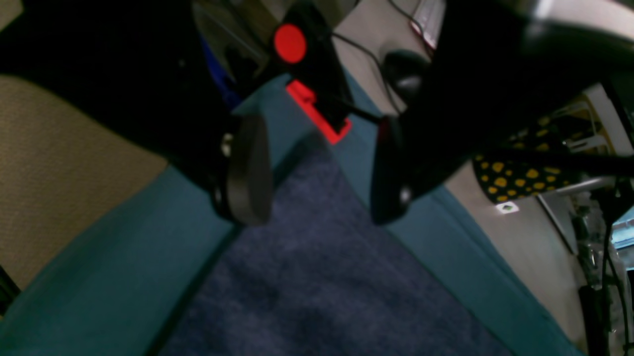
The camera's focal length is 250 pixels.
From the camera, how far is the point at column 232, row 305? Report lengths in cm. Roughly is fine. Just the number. 12
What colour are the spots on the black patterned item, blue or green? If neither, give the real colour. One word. Yellow
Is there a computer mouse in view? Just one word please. Yes
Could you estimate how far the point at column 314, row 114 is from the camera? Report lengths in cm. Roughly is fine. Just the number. 20
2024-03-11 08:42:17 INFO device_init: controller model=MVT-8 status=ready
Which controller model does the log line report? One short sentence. The log reports controller model MVT-8.
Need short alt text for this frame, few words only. Dark gripper over cloth on a cluttered desk
